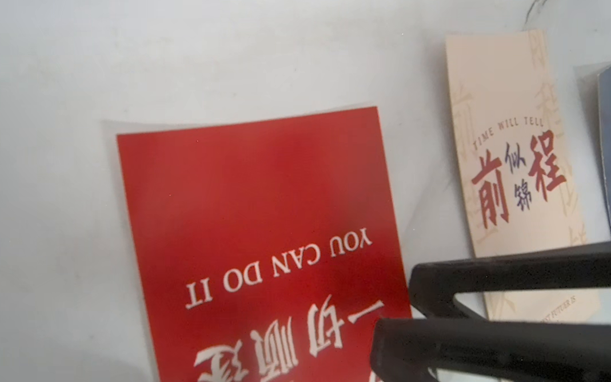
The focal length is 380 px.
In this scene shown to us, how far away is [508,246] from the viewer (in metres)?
0.190

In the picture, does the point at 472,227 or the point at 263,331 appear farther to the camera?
the point at 472,227

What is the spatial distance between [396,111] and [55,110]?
0.381 ft

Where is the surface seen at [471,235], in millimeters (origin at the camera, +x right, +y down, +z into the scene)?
(68, 18, 173)

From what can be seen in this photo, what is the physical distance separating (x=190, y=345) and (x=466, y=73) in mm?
155

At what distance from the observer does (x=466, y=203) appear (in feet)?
0.566

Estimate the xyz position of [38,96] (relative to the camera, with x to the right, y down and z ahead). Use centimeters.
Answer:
(-6.3, -2.1, 8.3)

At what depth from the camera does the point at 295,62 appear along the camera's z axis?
128 millimetres

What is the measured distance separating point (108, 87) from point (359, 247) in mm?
92

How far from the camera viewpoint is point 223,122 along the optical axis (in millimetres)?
110

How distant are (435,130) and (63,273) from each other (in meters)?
0.143

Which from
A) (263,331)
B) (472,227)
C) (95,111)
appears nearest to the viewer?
(95,111)

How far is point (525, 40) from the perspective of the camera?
0.213 metres

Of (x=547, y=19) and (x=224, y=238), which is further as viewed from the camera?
(x=547, y=19)

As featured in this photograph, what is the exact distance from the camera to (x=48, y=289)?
0.263ft

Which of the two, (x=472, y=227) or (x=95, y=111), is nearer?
(x=95, y=111)

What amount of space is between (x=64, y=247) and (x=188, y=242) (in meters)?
0.031

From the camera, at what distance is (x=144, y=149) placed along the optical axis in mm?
96

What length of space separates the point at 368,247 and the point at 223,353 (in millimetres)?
62

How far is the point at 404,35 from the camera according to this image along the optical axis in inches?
6.32

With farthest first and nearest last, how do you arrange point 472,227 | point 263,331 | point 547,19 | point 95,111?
1. point 547,19
2. point 472,227
3. point 263,331
4. point 95,111

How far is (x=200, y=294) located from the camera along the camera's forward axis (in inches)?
4.02

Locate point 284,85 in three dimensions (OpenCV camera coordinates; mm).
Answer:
(-8, -31, 124)
